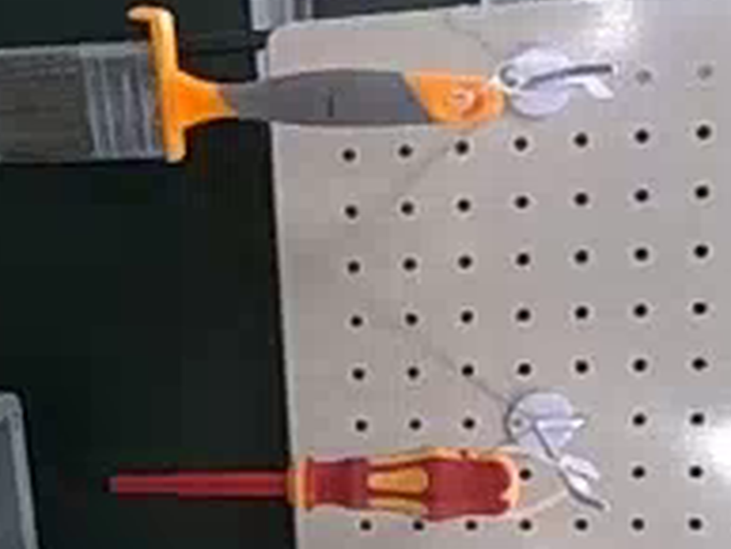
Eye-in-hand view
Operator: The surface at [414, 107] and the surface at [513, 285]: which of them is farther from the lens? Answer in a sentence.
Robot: Between the surface at [513, 285] and the surface at [414, 107], the one that lies farther from the camera is the surface at [513, 285].
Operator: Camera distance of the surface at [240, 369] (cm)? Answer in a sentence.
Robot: The camera's distance to the surface at [240, 369] comes out to 47.0 cm.
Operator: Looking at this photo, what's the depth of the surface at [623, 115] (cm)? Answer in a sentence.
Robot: Seen from the camera, the surface at [623, 115] lies at a depth of 42.6 cm.
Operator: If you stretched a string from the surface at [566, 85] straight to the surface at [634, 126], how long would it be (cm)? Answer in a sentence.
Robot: The 3D distance between the surface at [566, 85] and the surface at [634, 126] comes to 4.0 cm.
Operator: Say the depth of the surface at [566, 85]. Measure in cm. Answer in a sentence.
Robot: The range from the camera to the surface at [566, 85] is 42.2 cm.
